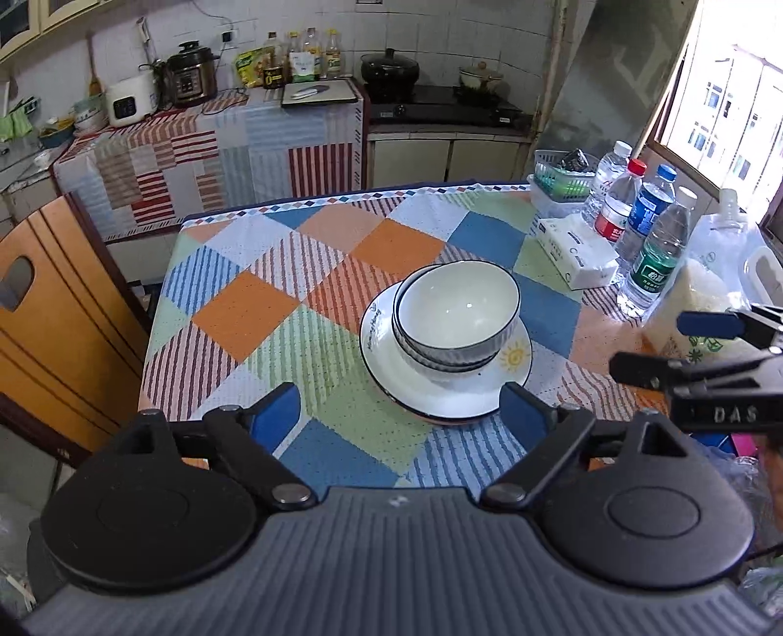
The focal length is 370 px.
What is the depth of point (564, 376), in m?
0.440
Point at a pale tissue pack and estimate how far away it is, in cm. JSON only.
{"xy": [583, 257], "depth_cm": 53.1}
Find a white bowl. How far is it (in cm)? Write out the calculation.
Pixel: (458, 312)
Opposite edges: (398, 312), (518, 312)
Size in pixels = 518 − 398 = 120 px
Physical size ≈ 11.4 cm
Distance = focal length × physical size / size in pixels = 370 × 11.4 / 120 = 35.1 cm
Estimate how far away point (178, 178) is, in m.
1.189
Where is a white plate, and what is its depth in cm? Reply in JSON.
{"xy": [455, 398], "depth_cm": 38.7}
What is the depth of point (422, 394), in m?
0.384
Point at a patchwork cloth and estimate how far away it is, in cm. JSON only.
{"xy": [267, 292], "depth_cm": 51.8}
